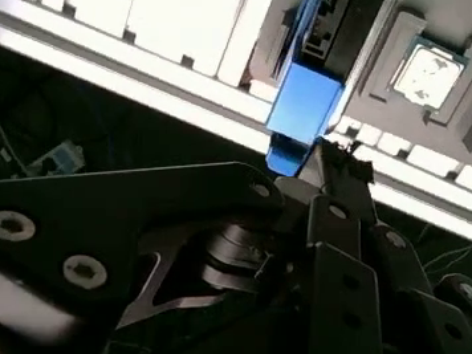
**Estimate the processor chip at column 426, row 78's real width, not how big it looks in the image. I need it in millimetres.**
About 33 millimetres.

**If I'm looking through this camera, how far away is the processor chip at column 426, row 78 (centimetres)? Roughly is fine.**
Around 32 centimetres.

